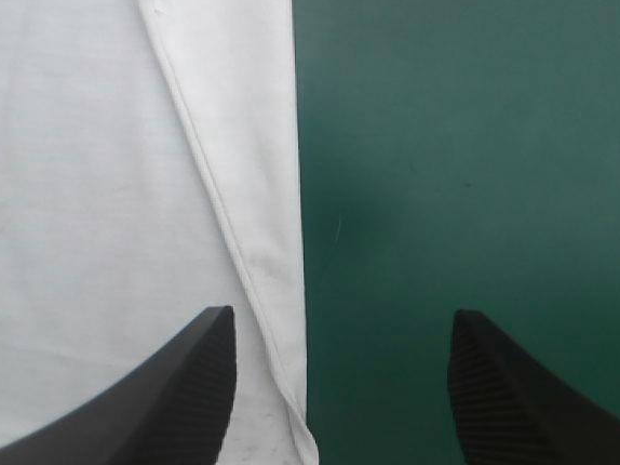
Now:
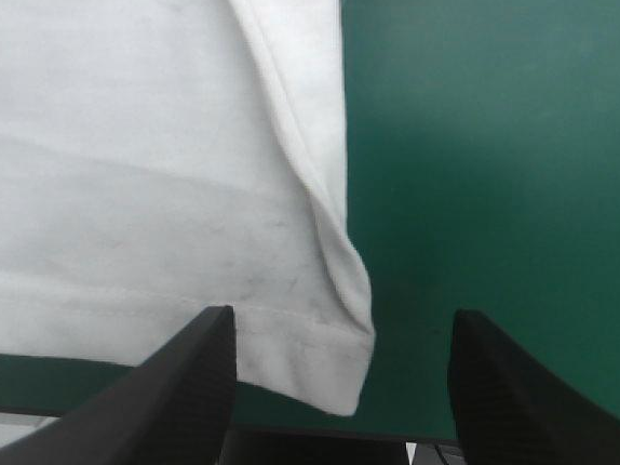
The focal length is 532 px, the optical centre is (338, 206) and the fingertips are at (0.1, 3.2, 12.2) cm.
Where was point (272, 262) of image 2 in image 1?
[263, 437]
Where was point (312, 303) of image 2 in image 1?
[285, 463]
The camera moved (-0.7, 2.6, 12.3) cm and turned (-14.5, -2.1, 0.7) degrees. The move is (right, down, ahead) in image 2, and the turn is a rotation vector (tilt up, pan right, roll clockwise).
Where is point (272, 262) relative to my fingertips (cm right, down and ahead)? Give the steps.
Match in image 1: (263, 437)
Lens distortion: small
With the camera's turn undone = (263, 437) rotated by (14.5, 2.1, -0.7) degrees = (289, 290)
Parallax in y = 290 - 262 = 28 px
Pixels from centre = 290 - 206 = 84 px
Depth = (focal length × move down - pixels from centre × move ahead) / parallax = (532 × 2.6 - 84 × 12.3) / 28 = (1383.2 - 1033.2) / 28 = 350 / 28 = 12.5 cm
Right of the camera = (x - centre x) × depth / focal length = (272 - 338) × 12.5 / 532 = -1.6 cm
Down from the camera = (y - centre y) × depth / focal length = (262 - 206) × 12.5 / 532 = 1.3 cm
Offset = (right, down, depth) - fingertips = (-1.6, 1.3, 12.5) - (0.1, 3.2, 12.2) = (-1.7, -1.9, 0.3) cm
Between the fingers? maybe
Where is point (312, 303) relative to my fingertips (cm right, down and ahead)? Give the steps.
Match in image 1: (285, 463)
Lens distortion: small
With the camera's turn undone = (285, 463) rotated by (14.5, 2.1, -0.7) degrees = (310, 312)
Parallax in y = 312 - 303 = 9 px, too small to triangulate
Depth ≈ 13.7 cm
Right of the camera = (x - centre x) × depth / focal length = (312 - 338) × 13.7 / 532 = -0.7 cm
Down from the camera = (y - centre y) × depth / focal length = (303 - 206) × 13.7 / 532 = 2.5 cm
Offset = (right, down, depth) - fingertips = (-0.7, 2.5, 13.7) - (0.1, 3.2, 12.2) = (-0.8, -0.7, 1.5) cm
Between the fingers? no
